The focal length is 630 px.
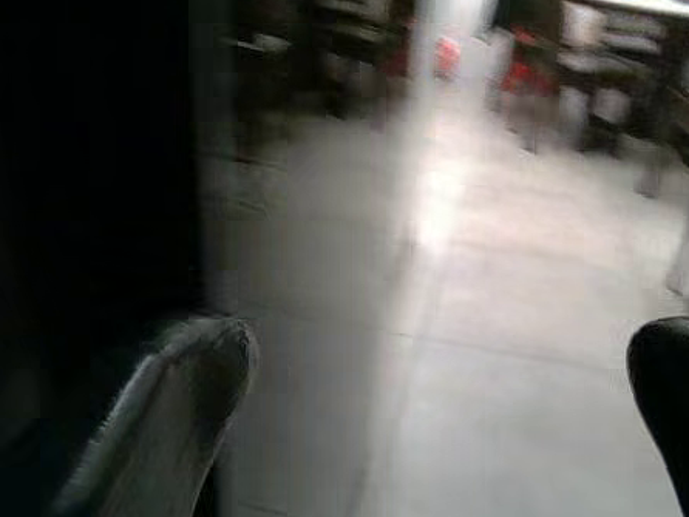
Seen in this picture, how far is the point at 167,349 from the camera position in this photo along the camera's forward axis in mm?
78

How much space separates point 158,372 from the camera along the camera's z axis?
73mm

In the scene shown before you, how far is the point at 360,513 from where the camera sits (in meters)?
0.947

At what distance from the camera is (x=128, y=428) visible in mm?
66

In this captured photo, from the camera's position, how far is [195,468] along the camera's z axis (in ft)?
0.276

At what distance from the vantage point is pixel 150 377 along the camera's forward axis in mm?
72

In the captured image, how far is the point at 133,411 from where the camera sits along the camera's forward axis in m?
0.067

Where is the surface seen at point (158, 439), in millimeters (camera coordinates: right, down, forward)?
(-21, 21, 71)

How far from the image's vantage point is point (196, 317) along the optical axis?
0.302ft

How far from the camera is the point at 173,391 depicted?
0.247 ft

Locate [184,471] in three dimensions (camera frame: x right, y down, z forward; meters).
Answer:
(-0.020, 0.027, 0.079)
